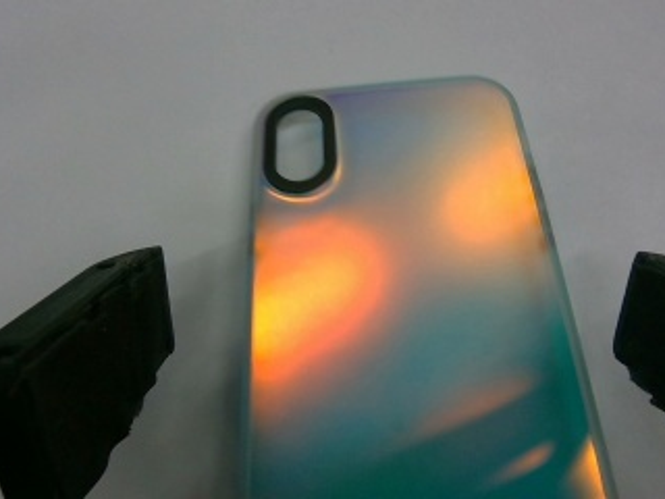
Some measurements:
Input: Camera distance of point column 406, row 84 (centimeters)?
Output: 14
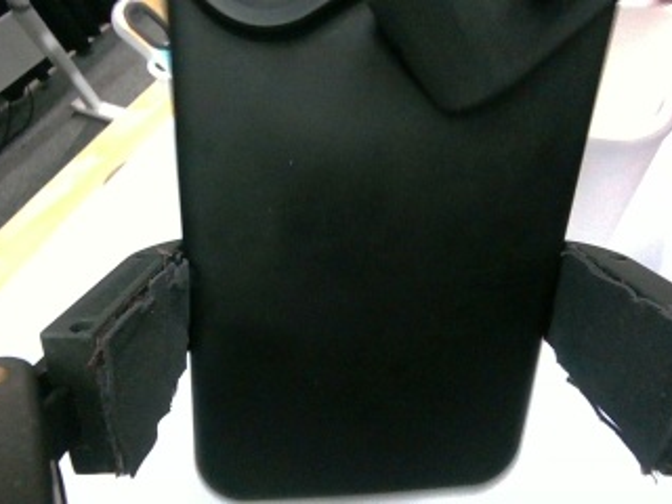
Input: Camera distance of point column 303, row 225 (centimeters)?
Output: 8
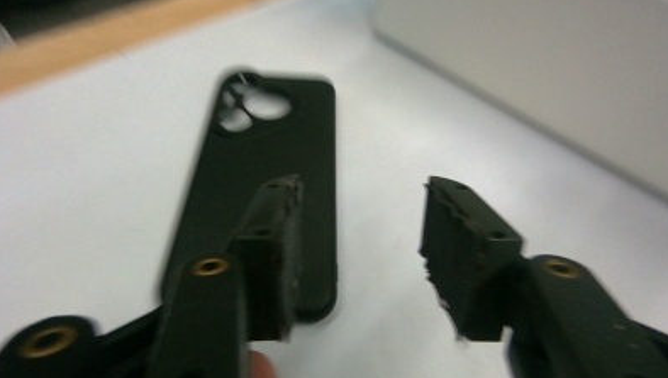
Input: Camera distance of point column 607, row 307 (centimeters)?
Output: 6
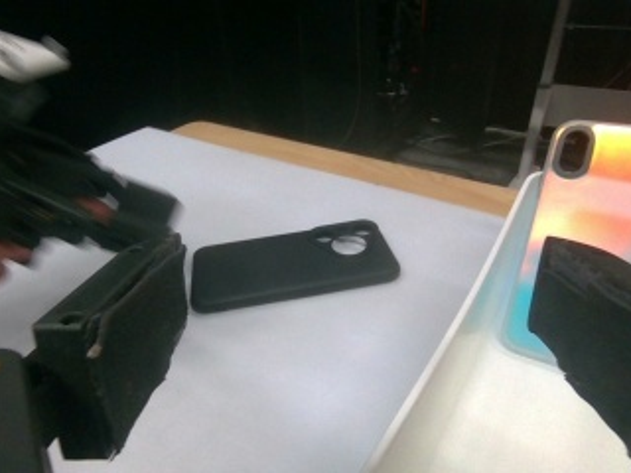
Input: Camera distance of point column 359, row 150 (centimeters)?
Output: 168
